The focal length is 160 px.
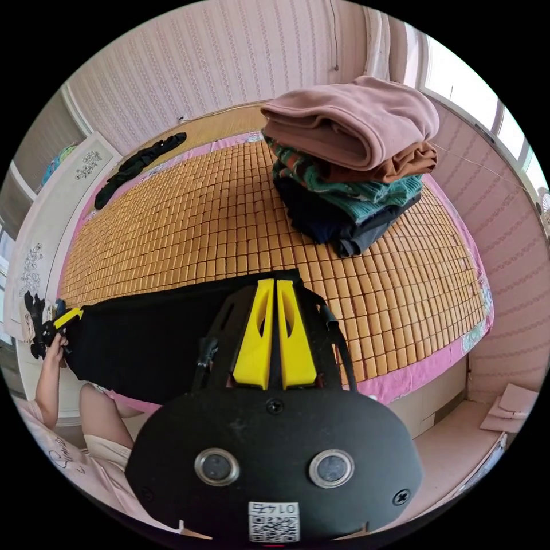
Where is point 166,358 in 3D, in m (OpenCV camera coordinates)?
(-0.220, 0.158, 0.257)

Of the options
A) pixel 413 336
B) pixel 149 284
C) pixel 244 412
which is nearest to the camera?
pixel 244 412

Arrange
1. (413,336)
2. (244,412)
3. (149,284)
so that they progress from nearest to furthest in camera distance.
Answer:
(244,412) → (413,336) → (149,284)

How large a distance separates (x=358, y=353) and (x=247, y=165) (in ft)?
1.988

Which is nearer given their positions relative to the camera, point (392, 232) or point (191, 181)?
point (392, 232)

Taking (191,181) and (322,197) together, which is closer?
(322,197)

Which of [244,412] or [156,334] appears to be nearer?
[244,412]

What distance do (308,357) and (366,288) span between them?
275 mm

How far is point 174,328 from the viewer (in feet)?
0.907

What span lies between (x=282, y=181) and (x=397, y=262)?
1.100ft

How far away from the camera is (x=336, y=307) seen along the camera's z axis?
28.1cm

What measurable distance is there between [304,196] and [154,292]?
1.308 feet

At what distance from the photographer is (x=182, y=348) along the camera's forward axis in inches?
10.30

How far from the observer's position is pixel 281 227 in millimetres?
351

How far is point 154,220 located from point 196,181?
19.4cm

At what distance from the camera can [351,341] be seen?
0.850 ft

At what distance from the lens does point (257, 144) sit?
0.501 m

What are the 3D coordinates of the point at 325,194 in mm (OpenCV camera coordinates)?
(94, -163, 272)

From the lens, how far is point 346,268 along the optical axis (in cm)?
30.3

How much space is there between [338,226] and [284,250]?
4.72 inches

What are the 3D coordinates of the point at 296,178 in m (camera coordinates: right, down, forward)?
(0.046, -0.223, 0.309)

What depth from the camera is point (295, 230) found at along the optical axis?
0.344m

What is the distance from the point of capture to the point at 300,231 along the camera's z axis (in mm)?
339
